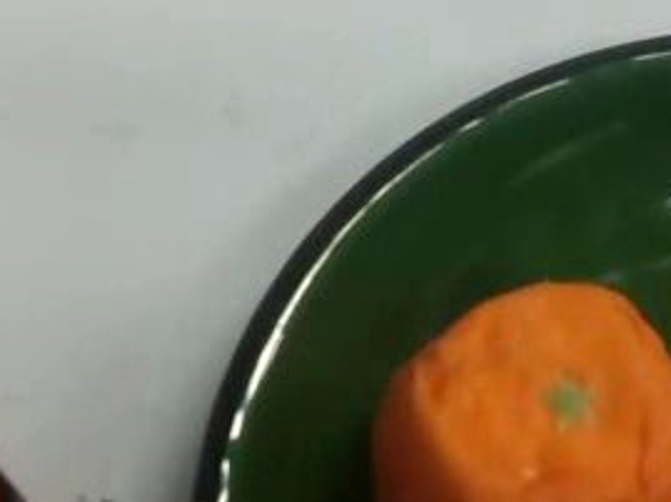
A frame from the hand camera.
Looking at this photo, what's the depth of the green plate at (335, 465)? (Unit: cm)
28.3cm
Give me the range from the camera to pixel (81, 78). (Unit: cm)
33.7cm
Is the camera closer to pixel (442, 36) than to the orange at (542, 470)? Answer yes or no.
No
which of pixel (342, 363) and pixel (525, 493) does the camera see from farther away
Pixel (342, 363)
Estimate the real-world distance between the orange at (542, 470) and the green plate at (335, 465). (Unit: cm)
5.3cm
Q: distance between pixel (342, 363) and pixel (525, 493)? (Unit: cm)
5.6cm
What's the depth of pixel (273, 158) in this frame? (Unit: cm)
32.7cm
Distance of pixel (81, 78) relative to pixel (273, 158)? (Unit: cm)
4.8cm
